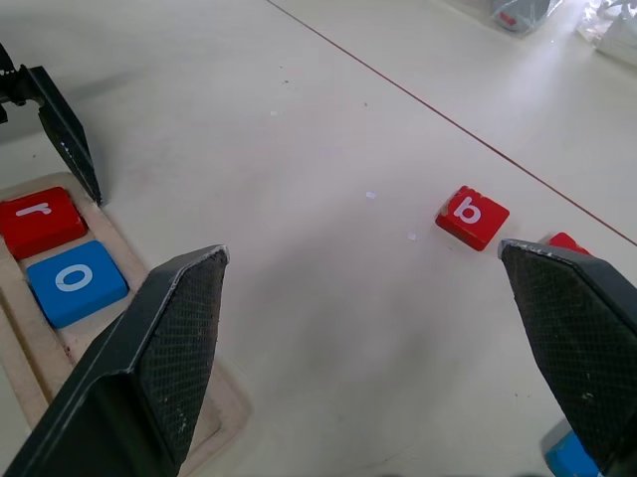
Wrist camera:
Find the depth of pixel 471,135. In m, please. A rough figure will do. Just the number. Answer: 0.28
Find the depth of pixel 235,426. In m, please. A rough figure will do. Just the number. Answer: 0.15
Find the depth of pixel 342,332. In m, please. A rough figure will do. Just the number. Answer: 0.18
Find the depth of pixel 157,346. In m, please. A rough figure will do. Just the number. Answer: 0.06
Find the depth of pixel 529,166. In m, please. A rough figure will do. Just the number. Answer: 0.26
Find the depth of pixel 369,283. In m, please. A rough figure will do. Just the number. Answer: 0.20
